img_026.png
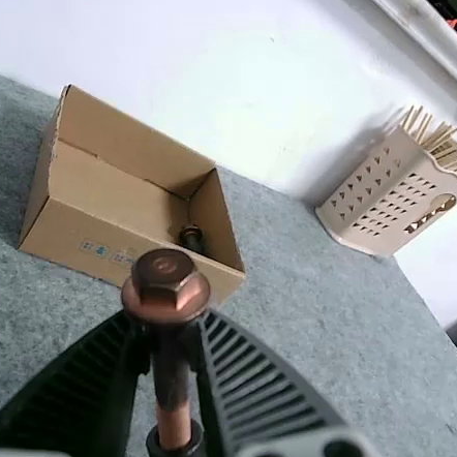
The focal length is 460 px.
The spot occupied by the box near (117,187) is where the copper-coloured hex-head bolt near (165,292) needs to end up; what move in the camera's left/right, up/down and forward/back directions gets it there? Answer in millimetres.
55 mm left, 61 mm up, 306 mm forward
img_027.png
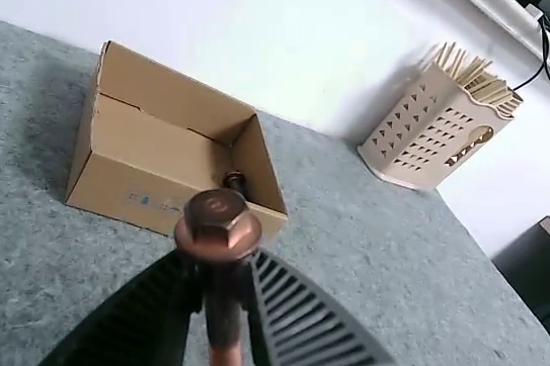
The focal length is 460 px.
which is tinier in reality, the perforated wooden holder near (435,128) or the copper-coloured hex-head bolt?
the copper-coloured hex-head bolt
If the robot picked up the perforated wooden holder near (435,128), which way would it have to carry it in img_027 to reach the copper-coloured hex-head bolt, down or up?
down
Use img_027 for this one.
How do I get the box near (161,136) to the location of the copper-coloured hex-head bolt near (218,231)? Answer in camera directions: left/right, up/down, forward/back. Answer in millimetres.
65 mm right, 57 mm down, 313 mm back
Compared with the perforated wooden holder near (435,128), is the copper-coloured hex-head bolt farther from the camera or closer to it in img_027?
closer
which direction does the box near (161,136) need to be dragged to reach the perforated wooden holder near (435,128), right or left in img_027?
right
